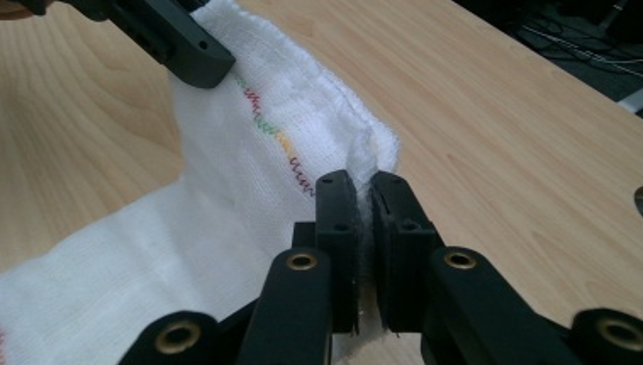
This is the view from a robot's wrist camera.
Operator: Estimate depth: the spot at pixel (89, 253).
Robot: 19.9 cm.
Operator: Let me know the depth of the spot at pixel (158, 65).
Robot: 29.9 cm.
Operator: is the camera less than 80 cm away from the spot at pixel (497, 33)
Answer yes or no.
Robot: Yes.
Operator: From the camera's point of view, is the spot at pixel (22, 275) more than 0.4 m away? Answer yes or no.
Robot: No.
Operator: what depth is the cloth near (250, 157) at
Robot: 13.1 cm.
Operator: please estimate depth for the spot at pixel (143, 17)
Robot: 12.3 cm.
